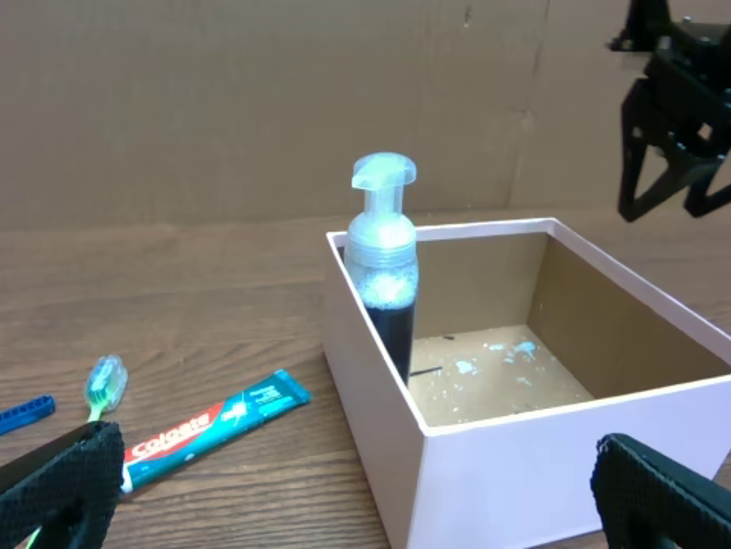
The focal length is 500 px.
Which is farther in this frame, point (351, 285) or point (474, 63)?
point (474, 63)

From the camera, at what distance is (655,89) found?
0.288 meters

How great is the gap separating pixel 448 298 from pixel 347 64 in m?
0.302

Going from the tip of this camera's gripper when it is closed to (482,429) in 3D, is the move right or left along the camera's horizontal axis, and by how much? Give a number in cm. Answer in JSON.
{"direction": "right", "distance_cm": 4.9}

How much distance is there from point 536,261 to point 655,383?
125 millimetres

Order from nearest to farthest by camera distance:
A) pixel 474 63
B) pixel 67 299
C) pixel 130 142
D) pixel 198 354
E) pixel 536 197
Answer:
1. pixel 198 354
2. pixel 67 299
3. pixel 130 142
4. pixel 474 63
5. pixel 536 197

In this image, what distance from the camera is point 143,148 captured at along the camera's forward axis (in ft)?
1.763

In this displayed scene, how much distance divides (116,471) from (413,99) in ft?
1.821

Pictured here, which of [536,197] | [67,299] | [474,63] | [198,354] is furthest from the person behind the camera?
[536,197]

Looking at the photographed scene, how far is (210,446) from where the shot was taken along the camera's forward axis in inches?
11.42

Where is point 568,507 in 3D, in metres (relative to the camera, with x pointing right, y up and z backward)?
(0.098, -0.112, -0.239)

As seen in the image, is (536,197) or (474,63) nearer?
(474,63)

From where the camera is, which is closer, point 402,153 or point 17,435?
point 17,435

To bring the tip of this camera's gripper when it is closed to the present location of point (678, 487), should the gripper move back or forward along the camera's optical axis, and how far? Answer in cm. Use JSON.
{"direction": "back", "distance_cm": 2.3}

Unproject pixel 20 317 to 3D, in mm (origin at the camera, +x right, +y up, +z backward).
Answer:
(-291, -37, -407)

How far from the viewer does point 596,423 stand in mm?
210

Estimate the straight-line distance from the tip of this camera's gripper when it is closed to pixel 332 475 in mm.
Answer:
214

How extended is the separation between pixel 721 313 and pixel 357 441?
380mm

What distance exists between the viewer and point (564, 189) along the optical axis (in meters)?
0.696

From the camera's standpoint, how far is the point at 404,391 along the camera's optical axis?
0.211 metres

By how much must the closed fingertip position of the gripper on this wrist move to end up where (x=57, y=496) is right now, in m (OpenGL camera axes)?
(-0.045, 0.000, 0.021)

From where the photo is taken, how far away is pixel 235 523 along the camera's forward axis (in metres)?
0.260

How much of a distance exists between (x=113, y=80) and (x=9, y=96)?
10.1 centimetres

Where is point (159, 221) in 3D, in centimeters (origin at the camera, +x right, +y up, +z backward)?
(-24.6, 6.3, -58.3)

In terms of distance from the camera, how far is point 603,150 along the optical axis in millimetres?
679

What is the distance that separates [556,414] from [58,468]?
181 mm

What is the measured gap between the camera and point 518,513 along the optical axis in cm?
23.3
